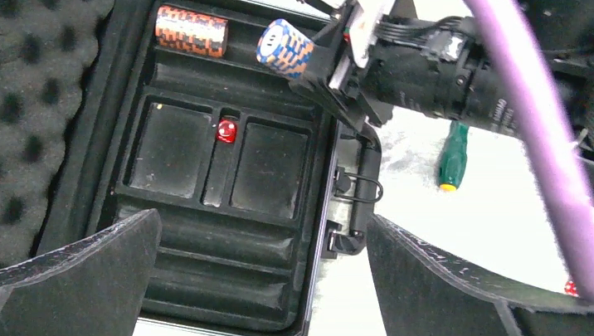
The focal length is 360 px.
- Pixel x=164, y=245 is how far from the camera, in millimetres? Use a full sentence.
- The depth of pixel x=164, y=245 is 330 mm.
- I'd like the distance from the camera to pixel x=122, y=83. Answer in millimetres. Use a full sentence.
- The camera sees pixel x=122, y=83 at a depth of 321 mm.
- Work out how far pixel x=26, y=214 is from the camera's viewpoint. Answer in millimetres. Use a full sentence.
- In this image, the depth of pixel x=26, y=214 is roughly 273 mm.
- How far into the scene is pixel x=367, y=140, counting from the camera, in millimetres? Use a full sentence.
- The distance between the lens and pixel x=367, y=140 is 382 mm.
- Verify: pixel x=382, y=41 has smaller depth from the camera than pixel x=179, y=265. True or false?
- True.
- Is pixel x=389, y=279 less than 300 mm from the camera? True or false?
- True.
- distance pixel x=367, y=140 and pixel x=389, y=279
Answer in millimetres. Use a full sentence.
- A straight line from pixel x=367, y=140 to pixel x=389, y=279 would be 275 mm long.
